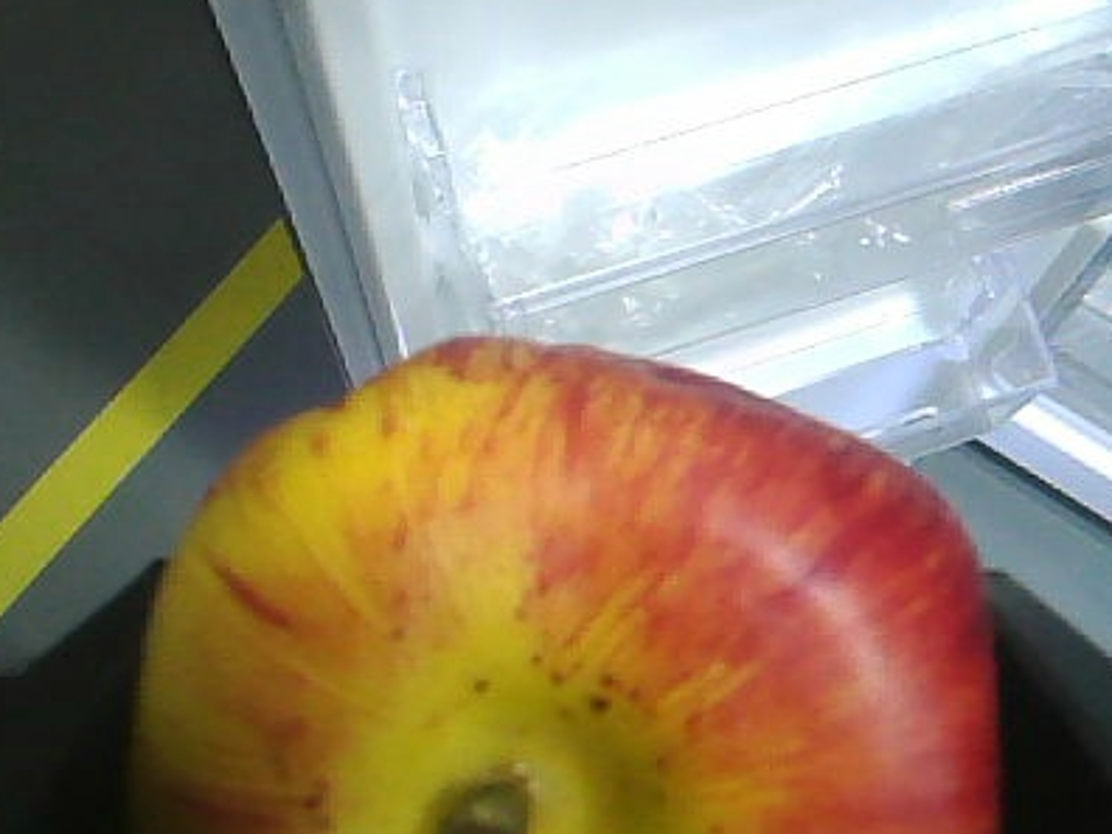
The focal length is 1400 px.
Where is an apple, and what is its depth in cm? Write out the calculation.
Position in the image: (568, 703)
Edges: (141, 689), (992, 689)
Apparent size = 992 - 141 = 851 px
Actual size ~ 5.7 cm
Depth = focal length * actual size / apparent size = 1400 * 5.7 / 851 = 9.4 cm
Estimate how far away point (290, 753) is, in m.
0.089
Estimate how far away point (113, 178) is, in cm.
121.4
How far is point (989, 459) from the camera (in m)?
1.167
